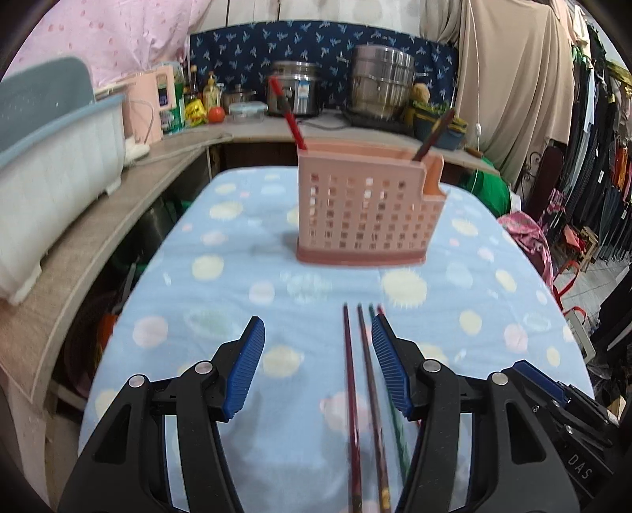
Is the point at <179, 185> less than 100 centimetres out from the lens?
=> yes
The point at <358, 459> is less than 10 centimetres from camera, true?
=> no
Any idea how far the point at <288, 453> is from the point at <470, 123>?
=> 148.4 centimetres
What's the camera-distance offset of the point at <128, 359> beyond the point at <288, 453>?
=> 3.7 centimetres
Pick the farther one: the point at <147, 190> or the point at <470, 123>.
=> the point at <470, 123>
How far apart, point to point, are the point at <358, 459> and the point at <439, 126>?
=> 33.6 centimetres
